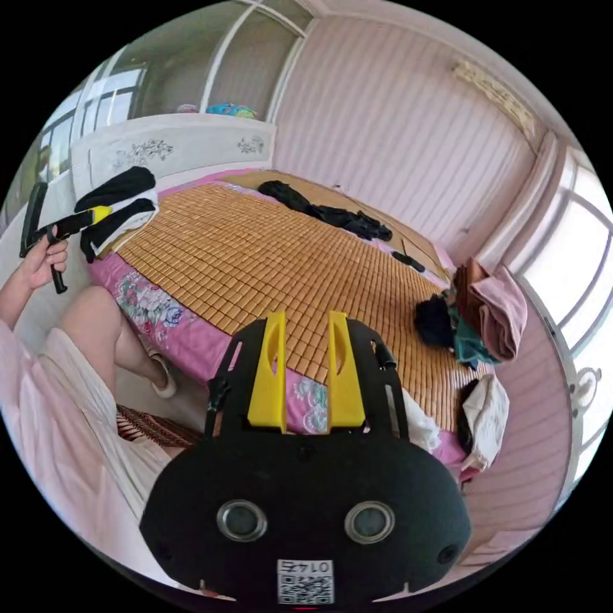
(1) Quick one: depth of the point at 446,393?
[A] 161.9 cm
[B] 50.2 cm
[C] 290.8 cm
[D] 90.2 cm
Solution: B
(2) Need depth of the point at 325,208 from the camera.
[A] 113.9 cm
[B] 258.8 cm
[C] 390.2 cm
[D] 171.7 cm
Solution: A
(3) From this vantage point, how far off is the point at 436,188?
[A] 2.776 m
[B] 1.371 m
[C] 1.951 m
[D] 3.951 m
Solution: B
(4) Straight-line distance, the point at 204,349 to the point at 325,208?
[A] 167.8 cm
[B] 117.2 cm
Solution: B
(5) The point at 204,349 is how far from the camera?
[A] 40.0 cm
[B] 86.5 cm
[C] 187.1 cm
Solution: A
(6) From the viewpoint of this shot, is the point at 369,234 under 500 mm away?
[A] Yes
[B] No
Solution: B
